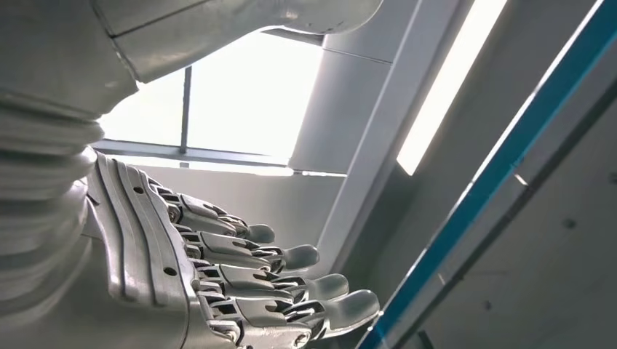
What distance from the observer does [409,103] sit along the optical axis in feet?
7.663

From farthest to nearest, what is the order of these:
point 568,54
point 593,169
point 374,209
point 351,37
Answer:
point 374,209
point 351,37
point 593,169
point 568,54

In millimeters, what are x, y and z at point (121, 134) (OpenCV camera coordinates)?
(-1287, -301, 2152)

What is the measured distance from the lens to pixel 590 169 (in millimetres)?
1323

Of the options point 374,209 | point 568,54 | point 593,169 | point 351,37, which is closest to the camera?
point 568,54

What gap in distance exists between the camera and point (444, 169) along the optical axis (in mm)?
2188

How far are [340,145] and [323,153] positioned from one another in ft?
0.490

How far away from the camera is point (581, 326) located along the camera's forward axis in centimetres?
138.9

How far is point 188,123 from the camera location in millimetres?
2235

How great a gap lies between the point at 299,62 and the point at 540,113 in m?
1.532

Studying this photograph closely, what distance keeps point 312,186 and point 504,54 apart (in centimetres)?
157.6

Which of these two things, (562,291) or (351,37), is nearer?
(562,291)

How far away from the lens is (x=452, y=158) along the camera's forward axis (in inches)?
83.76

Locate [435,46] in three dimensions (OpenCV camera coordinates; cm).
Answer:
(87.9, -91.3, 214.9)

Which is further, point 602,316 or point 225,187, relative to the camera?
point 225,187

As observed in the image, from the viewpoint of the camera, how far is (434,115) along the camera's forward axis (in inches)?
62.20

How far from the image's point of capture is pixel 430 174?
229.6 centimetres

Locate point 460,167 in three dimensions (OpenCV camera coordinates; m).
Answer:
(1.010, -0.071, 2.074)

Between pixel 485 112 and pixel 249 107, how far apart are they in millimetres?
1556

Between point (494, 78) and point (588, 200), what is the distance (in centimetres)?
85.6

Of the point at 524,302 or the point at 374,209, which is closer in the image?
the point at 524,302

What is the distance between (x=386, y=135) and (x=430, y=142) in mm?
815

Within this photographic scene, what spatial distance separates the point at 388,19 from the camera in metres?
2.013
